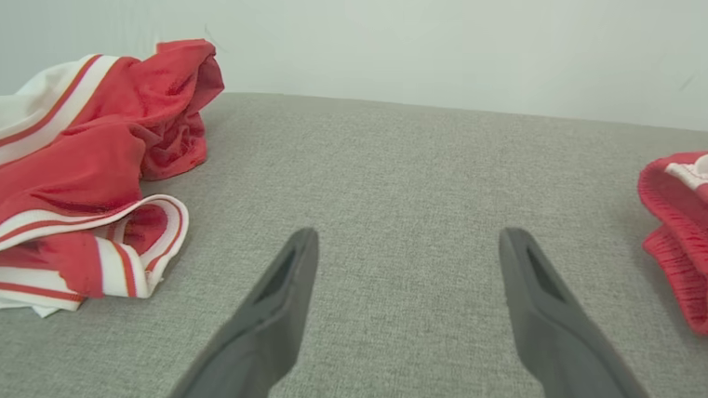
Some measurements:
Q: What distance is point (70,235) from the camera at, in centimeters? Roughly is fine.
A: 23 centimeters
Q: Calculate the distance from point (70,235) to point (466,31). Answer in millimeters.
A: 463 millimeters
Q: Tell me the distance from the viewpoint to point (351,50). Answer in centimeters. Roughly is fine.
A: 58 centimeters
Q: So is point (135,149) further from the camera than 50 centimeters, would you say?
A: No
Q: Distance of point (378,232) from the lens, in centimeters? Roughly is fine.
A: 26 centimeters
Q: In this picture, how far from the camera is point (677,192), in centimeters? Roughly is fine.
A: 22 centimeters
